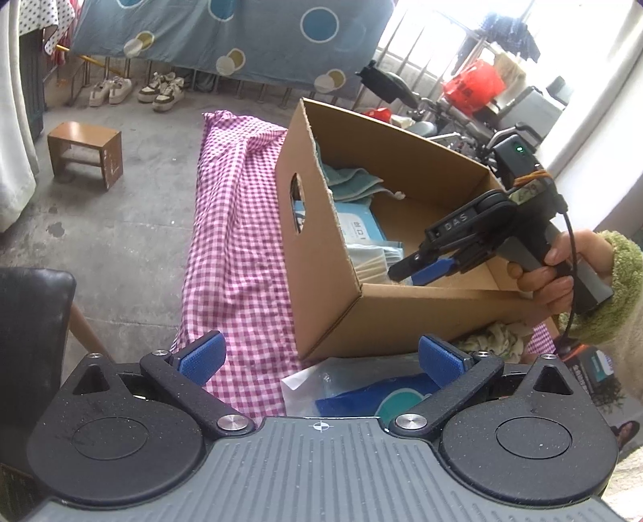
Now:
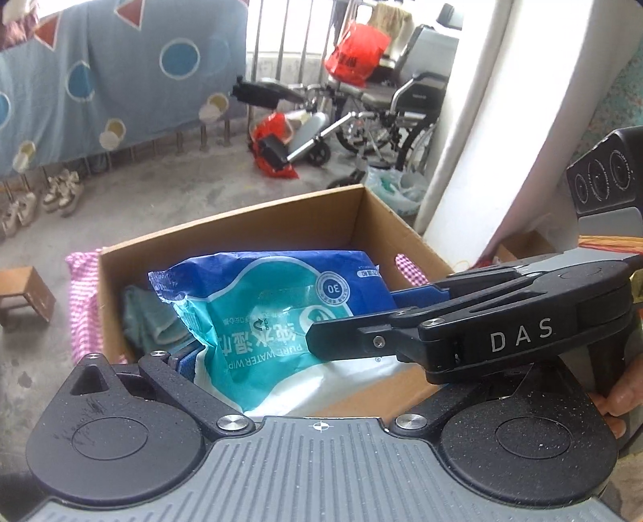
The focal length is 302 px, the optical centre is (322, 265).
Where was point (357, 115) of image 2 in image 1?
[460, 136]
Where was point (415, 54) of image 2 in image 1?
[519, 109]
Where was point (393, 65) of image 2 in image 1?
[497, 111]
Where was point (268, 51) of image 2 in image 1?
[394, 55]
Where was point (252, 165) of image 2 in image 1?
hidden
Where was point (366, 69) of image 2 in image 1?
[477, 103]
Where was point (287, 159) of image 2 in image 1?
hidden
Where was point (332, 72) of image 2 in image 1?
[447, 94]
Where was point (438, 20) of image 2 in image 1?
[548, 89]
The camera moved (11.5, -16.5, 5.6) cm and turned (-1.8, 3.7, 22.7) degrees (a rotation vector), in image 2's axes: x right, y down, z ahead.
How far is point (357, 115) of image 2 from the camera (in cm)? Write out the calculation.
In image 1: (460, 136)
Lens distortion: too large to triangulate
Depth by eye ≈ 102.3 cm
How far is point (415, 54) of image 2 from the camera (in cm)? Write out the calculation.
In image 1: (519, 109)
Lens distortion: too large to triangulate
Depth by eye ≈ 123.5 cm
